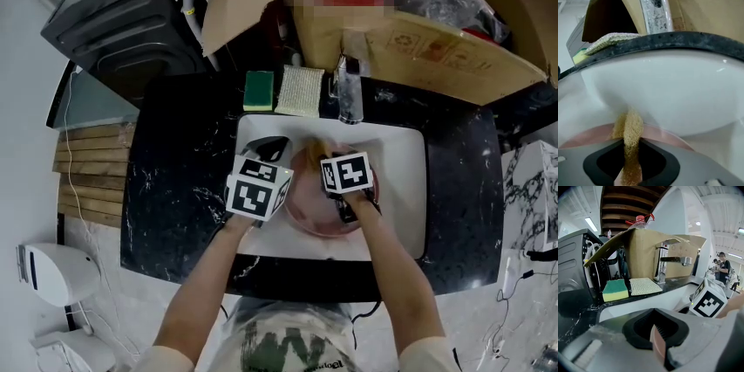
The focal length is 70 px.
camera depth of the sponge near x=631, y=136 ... 8 cm
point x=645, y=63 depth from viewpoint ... 9 cm
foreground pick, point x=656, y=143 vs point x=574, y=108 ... point x=656, y=143
